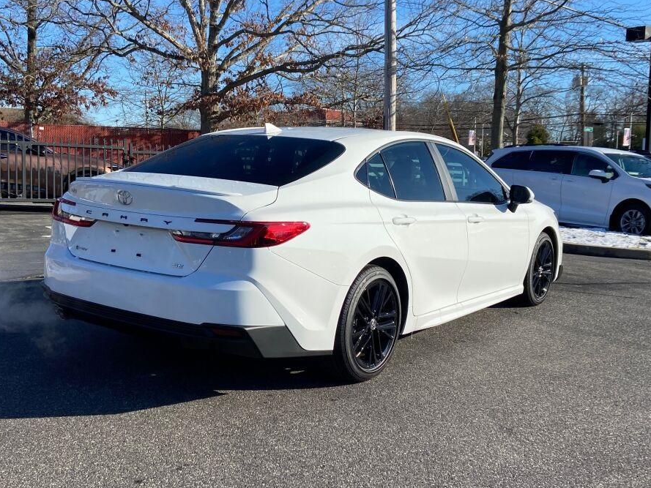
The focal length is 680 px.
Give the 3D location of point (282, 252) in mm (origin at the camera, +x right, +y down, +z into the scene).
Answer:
(-222, 45, 3488)

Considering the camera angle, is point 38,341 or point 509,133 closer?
point 38,341

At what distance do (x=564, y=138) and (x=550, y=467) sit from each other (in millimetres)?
51649

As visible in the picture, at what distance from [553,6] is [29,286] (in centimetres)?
1178

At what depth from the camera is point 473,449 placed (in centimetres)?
333

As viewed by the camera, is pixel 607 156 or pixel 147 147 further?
pixel 147 147

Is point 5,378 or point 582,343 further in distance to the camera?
point 582,343

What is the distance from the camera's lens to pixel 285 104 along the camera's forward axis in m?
22.3

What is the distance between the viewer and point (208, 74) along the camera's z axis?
2131cm

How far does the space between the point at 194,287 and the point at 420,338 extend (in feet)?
7.83

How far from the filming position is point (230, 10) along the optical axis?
67.2 ft

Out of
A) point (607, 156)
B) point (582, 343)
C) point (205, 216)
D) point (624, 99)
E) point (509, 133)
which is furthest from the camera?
point (509, 133)

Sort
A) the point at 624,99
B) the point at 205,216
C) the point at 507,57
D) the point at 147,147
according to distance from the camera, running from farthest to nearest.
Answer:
1. the point at 147,147
2. the point at 624,99
3. the point at 507,57
4. the point at 205,216

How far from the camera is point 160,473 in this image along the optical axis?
2.96 meters

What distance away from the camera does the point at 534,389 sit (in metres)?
4.21

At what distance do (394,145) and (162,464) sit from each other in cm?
260

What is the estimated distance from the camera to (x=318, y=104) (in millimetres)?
21814

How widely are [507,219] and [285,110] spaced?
17.7 m

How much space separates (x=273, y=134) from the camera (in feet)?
15.2

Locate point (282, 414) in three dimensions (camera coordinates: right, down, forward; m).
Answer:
(-0.23, 0.92, 3.67)

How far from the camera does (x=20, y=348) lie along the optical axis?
4538mm

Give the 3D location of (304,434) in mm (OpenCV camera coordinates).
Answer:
(-107, 956, 3432)

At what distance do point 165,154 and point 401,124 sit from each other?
24.7m
